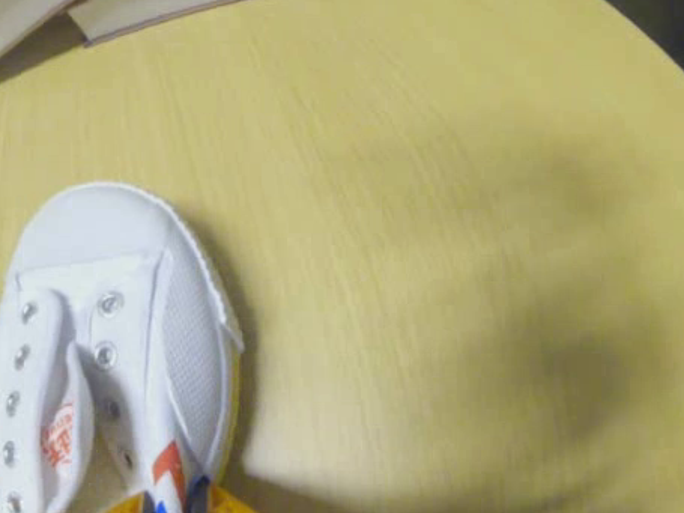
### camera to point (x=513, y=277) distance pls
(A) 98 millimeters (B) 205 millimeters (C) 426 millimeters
B

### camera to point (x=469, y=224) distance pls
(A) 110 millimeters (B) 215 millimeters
B

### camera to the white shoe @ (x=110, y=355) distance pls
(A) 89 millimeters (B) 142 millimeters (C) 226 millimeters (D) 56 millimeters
B

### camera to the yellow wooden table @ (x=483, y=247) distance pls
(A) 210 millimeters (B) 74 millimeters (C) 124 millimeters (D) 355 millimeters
A

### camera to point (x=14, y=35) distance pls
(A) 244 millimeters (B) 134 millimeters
A

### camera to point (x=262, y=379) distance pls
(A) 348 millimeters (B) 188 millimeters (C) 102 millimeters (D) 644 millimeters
B

